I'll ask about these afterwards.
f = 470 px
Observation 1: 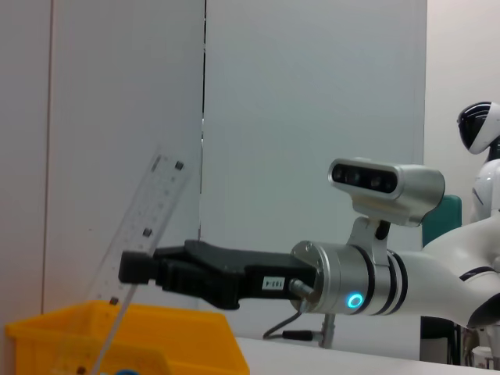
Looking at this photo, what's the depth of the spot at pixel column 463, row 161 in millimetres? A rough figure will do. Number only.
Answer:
2369
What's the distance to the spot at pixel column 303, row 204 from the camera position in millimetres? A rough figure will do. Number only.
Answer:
841
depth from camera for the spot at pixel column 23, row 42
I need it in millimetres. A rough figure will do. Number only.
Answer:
501
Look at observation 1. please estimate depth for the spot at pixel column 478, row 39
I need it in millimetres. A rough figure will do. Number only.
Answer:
2364
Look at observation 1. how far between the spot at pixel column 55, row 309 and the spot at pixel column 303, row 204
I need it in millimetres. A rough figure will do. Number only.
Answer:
446
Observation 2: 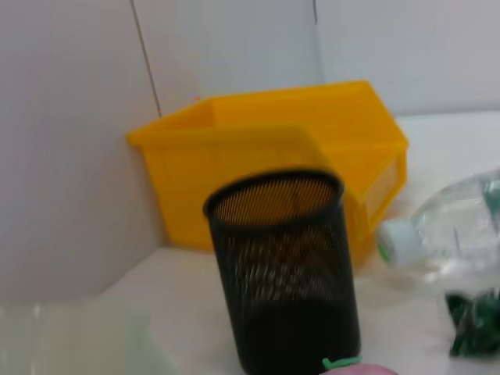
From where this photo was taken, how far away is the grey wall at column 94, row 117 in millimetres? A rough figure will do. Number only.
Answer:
408
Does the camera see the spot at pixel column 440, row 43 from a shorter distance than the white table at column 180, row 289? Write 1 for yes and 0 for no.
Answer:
0
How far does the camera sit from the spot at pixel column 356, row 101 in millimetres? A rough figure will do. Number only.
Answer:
429
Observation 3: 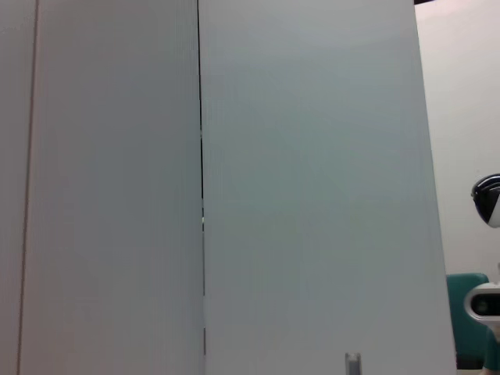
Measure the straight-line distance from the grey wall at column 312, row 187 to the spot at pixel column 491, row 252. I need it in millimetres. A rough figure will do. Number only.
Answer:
1807
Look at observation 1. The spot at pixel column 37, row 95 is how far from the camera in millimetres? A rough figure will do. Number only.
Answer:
520
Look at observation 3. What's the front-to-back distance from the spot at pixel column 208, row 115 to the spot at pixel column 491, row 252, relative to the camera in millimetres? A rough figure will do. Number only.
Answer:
1347
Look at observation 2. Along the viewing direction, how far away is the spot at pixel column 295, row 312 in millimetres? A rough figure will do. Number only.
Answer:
258
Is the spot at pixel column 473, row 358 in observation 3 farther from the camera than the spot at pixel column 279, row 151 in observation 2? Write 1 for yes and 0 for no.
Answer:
1
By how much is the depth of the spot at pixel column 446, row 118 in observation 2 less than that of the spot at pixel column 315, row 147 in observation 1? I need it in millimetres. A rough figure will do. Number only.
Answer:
153
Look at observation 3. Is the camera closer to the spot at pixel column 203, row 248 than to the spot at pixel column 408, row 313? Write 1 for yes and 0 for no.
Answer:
0
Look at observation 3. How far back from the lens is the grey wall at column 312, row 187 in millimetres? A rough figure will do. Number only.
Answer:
800
